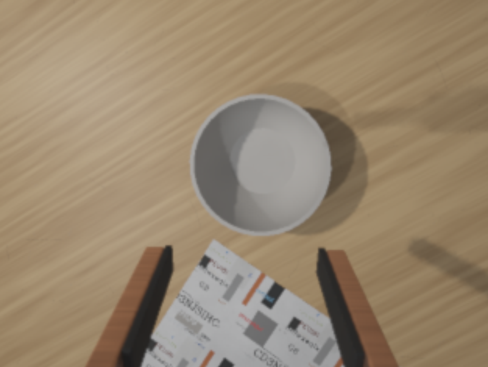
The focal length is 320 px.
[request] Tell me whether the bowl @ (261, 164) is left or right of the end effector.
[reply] right
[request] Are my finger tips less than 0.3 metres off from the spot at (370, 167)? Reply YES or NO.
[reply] YES
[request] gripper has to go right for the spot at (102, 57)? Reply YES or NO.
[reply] NO
